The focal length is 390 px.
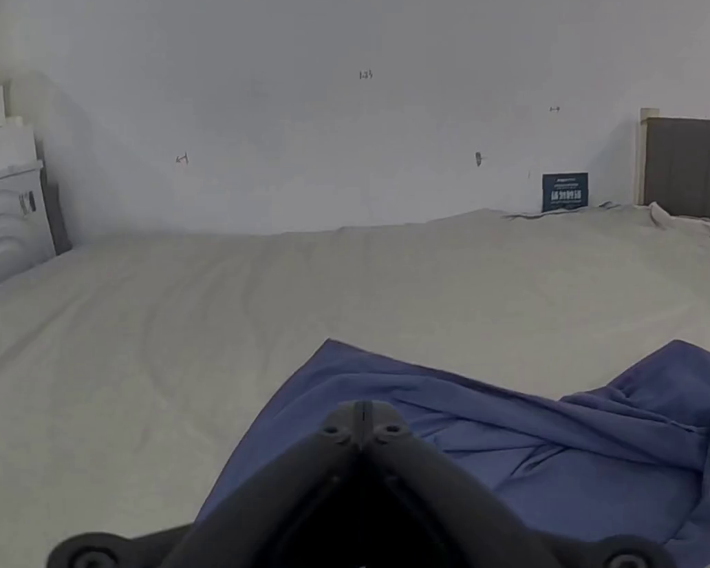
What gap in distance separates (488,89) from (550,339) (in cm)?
88.9

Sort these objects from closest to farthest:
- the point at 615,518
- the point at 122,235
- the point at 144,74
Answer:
1. the point at 615,518
2. the point at 144,74
3. the point at 122,235

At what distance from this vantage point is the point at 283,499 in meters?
0.070

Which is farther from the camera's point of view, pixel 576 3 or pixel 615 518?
pixel 576 3

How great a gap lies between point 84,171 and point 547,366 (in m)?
1.590

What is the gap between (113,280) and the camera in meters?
0.832

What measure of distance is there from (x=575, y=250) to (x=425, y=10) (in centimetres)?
83.2

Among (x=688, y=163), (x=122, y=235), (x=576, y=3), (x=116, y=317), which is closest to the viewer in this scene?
(x=116, y=317)

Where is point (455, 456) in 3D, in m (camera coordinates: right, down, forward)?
(0.091, 0.161, 0.334)

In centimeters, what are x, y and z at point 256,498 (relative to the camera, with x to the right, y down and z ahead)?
(-1.9, 4.3, 6.9)

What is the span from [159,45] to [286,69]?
18.73 inches

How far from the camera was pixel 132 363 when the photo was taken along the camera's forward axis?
1.676 ft

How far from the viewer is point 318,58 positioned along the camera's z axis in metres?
1.049

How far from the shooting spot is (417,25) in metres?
0.992

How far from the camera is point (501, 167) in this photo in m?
1.144

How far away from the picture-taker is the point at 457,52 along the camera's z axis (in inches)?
40.02

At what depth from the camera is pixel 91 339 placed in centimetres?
57.0

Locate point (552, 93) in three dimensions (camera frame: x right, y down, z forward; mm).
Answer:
(635, -592, 1040)

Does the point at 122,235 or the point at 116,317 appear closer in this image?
the point at 116,317

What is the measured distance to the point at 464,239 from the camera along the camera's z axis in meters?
0.925

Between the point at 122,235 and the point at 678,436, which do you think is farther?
the point at 122,235

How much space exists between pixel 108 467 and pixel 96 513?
0.063m

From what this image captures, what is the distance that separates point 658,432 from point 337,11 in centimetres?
124.9
